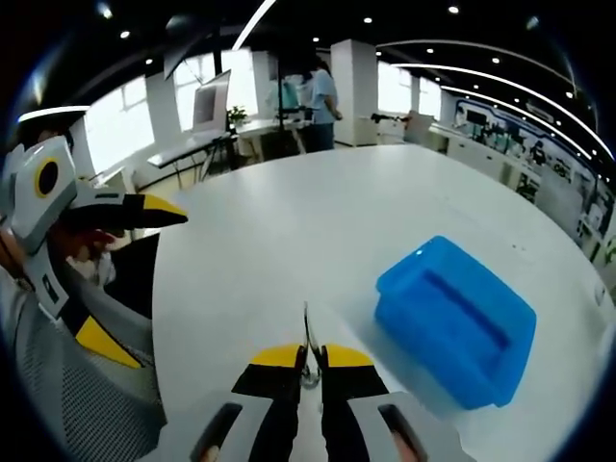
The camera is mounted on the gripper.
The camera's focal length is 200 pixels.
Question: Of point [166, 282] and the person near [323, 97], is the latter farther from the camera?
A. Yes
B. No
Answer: A

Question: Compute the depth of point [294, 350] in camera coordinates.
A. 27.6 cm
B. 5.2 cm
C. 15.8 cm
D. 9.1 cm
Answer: D

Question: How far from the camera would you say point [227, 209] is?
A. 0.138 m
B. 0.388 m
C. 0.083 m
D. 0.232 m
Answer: B

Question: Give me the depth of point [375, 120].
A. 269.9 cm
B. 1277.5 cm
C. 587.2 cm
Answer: A

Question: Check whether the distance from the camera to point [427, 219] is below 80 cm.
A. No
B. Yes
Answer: B

